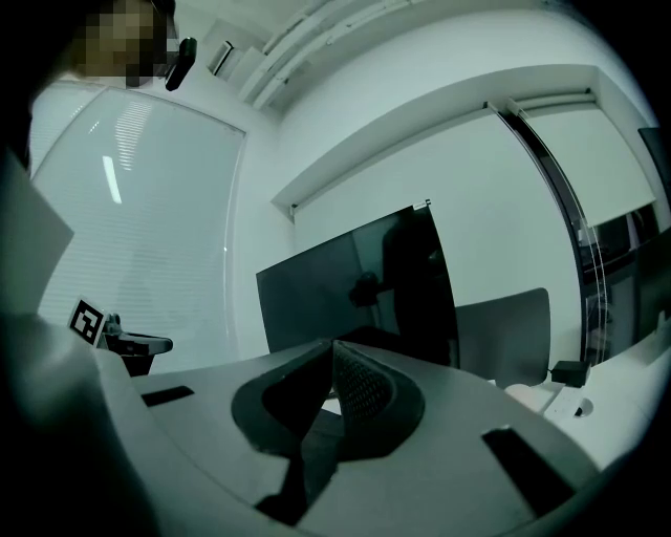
Prompt: how far away is the spot at x=305, y=328 from the camera in this shot
(Unit: cm) No need to be exact.
Response: 41 cm

Prompt: Please report the distance between the lens and the spot at x=334, y=215. (Unit: cm) No need to be exact.
Response: 83 cm

Prompt: What is the depth value of the spot at x=263, y=296, in cm? No need to be exact.
Response: 55 cm

